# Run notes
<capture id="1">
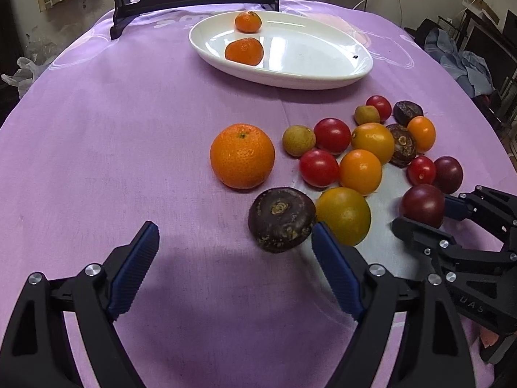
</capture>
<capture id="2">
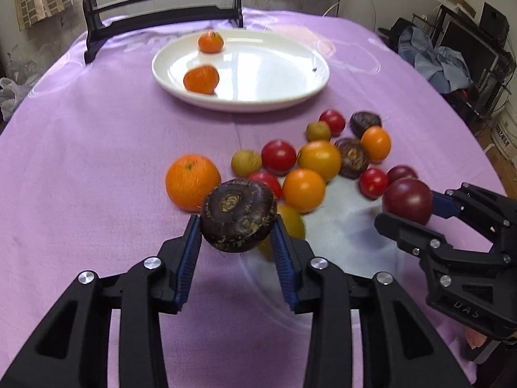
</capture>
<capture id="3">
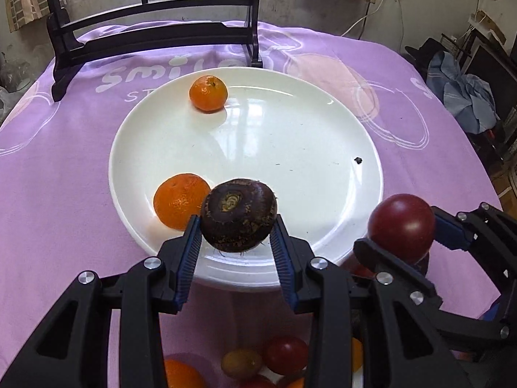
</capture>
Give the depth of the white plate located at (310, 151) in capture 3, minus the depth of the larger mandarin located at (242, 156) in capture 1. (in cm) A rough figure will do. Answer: 9
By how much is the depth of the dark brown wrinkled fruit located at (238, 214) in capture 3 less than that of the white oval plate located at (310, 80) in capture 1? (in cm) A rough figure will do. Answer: 9
